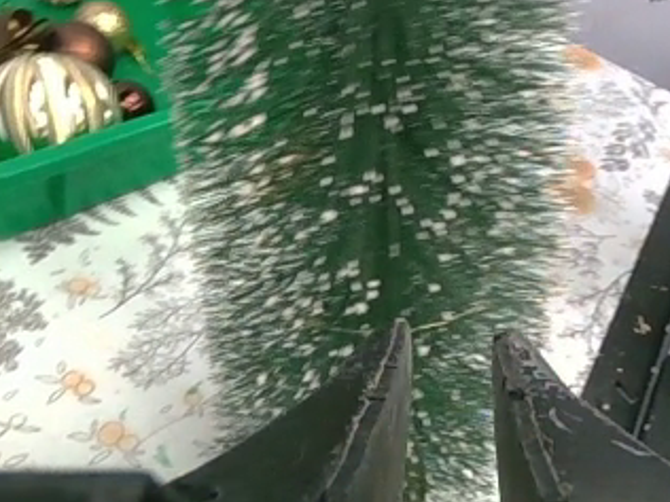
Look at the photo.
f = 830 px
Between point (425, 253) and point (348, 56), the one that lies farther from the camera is point (425, 253).
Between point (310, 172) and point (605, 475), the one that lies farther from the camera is point (310, 172).
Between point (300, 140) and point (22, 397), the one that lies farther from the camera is point (22, 397).
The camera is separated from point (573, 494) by 7 cm.
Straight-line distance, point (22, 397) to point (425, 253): 29 cm.
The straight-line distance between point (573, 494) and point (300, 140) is 12 cm.
